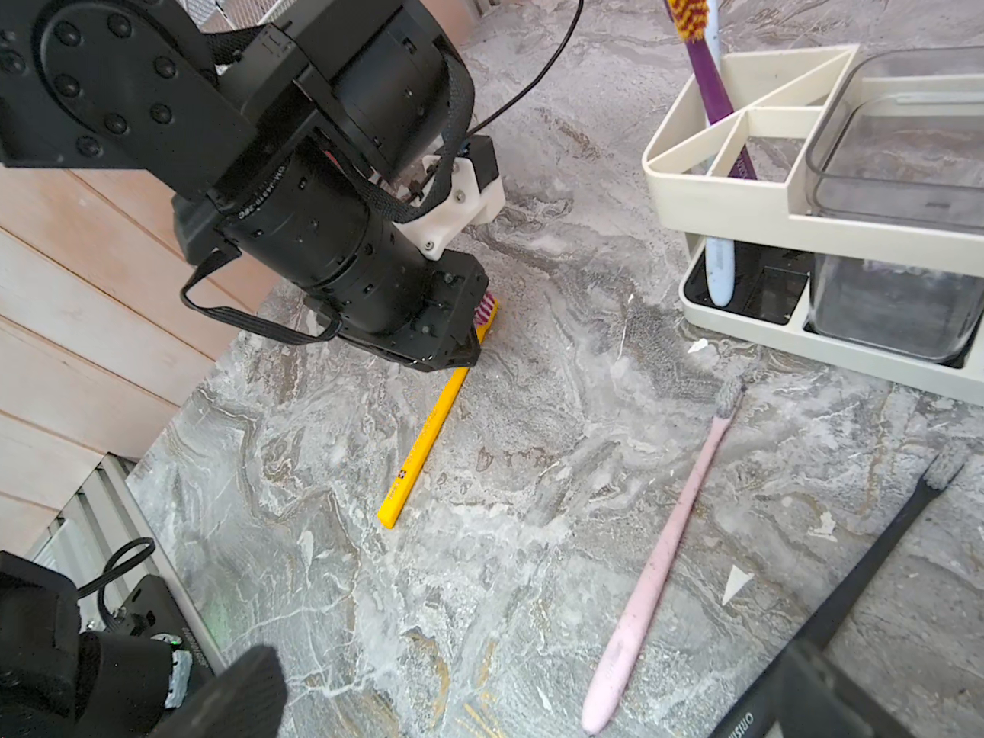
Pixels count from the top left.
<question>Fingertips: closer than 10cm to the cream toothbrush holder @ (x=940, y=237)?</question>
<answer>No</answer>
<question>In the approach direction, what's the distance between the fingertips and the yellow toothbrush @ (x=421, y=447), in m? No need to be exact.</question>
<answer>0.25m</answer>
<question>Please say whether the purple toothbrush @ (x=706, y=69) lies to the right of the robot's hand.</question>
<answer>Yes</answer>
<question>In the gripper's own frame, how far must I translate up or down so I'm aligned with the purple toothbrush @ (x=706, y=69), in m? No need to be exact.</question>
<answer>0.10m up</answer>
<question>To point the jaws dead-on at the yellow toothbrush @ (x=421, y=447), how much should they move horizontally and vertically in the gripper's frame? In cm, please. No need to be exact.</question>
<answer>8cm to the left / 12cm down</answer>
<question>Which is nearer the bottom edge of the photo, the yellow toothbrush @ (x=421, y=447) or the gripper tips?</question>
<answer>The gripper tips</answer>
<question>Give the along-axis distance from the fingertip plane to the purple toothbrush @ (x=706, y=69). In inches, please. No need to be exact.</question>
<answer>8in</answer>
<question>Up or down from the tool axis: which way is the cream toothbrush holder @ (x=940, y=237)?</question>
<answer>Up</answer>
